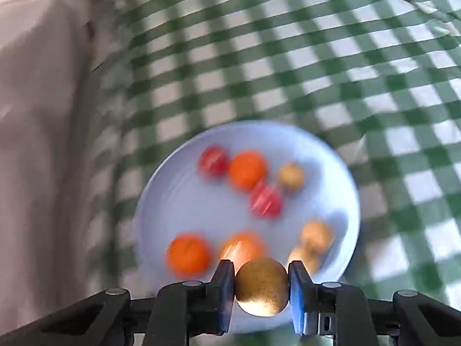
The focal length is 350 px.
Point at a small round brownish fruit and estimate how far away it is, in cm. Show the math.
Position in the image: (261, 282)
Edge pixels: (261, 258), (261, 316)
Size in pixels = 316 - 258 = 58 px
True size ≈ 2.3 cm
Distance from the camera = focal length × true size / size in pixels = 350 × 2.3 / 58 = 13.9 cm
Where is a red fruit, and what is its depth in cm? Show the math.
Position in the image: (214, 160)
Edge pixels: (213, 145), (213, 177)
Size in pixels = 177 - 145 = 32 px
True size ≈ 3.0 cm
Distance from the camera = focal length × true size / size in pixels = 350 × 3.0 / 32 = 32.8 cm
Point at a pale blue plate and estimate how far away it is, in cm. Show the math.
Position in the image: (177, 200)
Edge pixels: (136, 209), (358, 197)
Size in pixels = √((358 - 136)² + (209 - 197)²) = 222 px
True size ≈ 19.7 cm
Distance from the camera = focal length × true size / size in pixels = 350 × 19.7 / 222 = 31.1 cm
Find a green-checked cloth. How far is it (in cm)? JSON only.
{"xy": [438, 24], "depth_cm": 42.7}
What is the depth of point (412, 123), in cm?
35.2
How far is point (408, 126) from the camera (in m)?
0.35
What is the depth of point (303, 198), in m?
0.32
